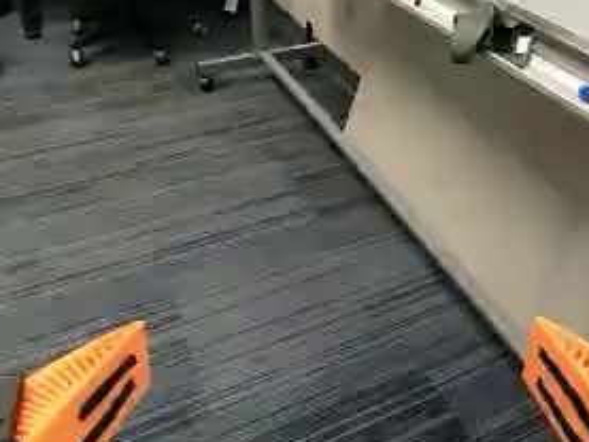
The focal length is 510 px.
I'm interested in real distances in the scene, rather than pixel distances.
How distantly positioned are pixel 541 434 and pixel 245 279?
78.1 centimetres

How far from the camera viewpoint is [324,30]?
2208 mm

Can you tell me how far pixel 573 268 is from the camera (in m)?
0.98

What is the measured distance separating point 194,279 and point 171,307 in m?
0.10

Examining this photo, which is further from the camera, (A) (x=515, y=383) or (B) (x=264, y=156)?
(B) (x=264, y=156)

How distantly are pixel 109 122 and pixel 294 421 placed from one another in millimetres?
1417

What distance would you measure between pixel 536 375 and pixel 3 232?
1.64 meters

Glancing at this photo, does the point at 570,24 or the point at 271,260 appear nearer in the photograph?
the point at 570,24

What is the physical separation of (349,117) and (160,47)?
3.622 feet

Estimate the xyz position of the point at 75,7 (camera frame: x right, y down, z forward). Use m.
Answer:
(-1.167, -1.145, 2.760)

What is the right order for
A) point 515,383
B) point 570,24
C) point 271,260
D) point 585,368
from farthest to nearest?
point 271,260
point 515,383
point 570,24
point 585,368

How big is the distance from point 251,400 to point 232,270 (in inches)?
15.19

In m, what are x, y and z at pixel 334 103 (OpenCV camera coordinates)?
(0.164, -0.484, 2.052)

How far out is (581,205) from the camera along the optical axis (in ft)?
3.03

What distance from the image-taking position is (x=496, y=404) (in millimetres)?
1063

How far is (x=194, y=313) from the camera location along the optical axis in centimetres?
127.8

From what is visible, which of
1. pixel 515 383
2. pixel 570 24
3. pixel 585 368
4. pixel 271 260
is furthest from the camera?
pixel 271 260

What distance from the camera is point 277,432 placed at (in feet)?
3.41

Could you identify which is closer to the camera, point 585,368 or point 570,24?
point 585,368

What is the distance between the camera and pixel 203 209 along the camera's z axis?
5.169 feet

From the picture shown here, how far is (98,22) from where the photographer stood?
268.1 centimetres

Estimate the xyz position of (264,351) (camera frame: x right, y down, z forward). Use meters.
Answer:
(-0.069, 0.304, 1.186)

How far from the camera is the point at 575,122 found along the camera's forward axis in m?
0.89
